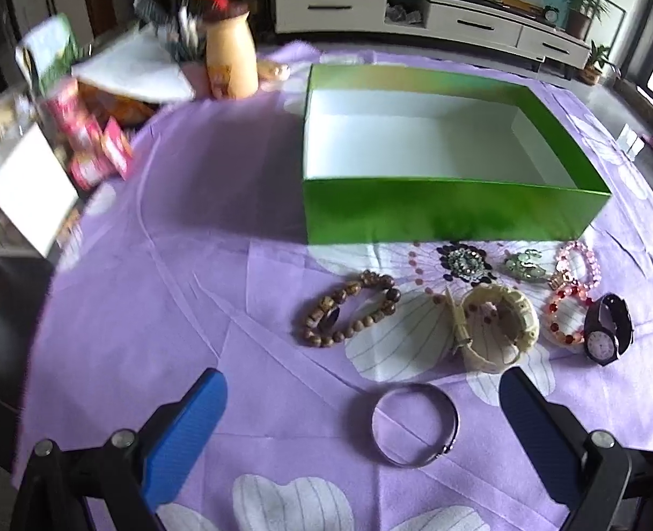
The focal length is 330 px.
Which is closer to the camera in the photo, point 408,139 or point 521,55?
point 408,139

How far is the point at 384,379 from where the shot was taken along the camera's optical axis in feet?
0.696

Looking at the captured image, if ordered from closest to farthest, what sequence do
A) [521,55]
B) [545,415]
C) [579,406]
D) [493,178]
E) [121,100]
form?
1. [545,415]
2. [579,406]
3. [493,178]
4. [121,100]
5. [521,55]

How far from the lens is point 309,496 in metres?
0.168

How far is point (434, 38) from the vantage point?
60.85 inches

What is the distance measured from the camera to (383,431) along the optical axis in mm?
192

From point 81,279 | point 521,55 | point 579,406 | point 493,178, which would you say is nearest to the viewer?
point 579,406

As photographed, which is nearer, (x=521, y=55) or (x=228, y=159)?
(x=228, y=159)

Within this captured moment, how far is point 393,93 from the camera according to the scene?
0.353 metres

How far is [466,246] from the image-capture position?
0.272 metres

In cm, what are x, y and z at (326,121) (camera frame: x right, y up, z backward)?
(-0.3, 17.4, -37.3)

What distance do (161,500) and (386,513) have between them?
156 mm

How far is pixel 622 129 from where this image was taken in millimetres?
1346

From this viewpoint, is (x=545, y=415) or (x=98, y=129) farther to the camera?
(x=98, y=129)

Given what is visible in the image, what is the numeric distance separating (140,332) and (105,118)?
33.2cm

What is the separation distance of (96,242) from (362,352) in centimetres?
28.8

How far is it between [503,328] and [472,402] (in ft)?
0.209

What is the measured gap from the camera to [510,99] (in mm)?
341

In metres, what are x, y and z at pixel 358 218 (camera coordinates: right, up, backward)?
(0.024, 0.036, -0.245)

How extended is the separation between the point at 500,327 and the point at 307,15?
1882mm

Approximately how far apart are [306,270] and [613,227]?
36.7cm

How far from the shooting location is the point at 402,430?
7.55 inches

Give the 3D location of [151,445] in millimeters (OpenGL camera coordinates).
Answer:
(-46, -45, -66)
